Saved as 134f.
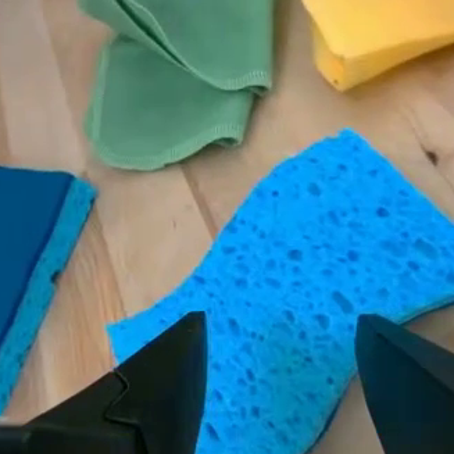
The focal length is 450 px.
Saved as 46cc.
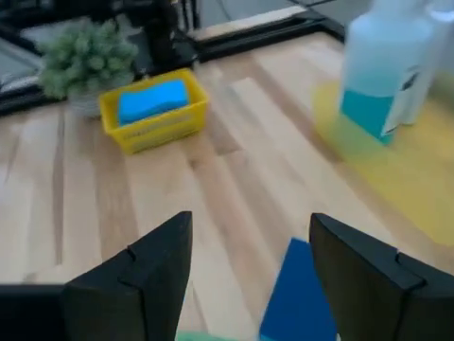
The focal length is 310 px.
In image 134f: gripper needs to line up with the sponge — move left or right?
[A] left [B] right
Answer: [B] right
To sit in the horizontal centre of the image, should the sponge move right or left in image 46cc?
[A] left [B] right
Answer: [B] right
